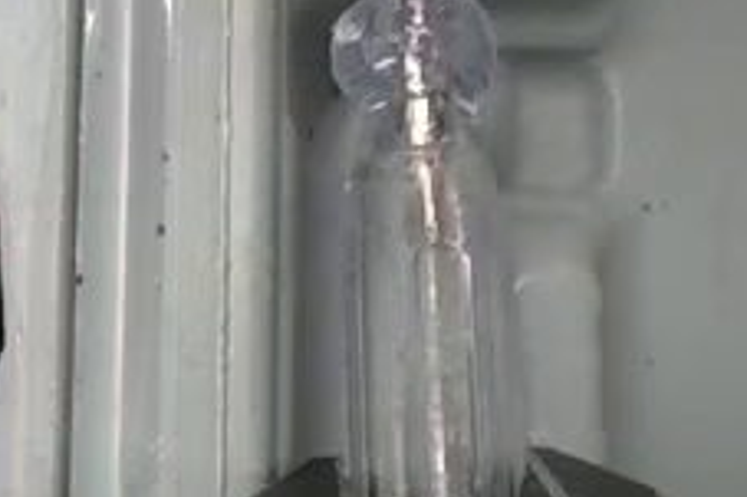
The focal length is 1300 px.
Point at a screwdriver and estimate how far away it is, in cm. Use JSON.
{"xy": [416, 238], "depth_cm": 10.1}
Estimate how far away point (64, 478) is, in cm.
9.2
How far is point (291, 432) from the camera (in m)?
0.10
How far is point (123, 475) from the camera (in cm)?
9.3
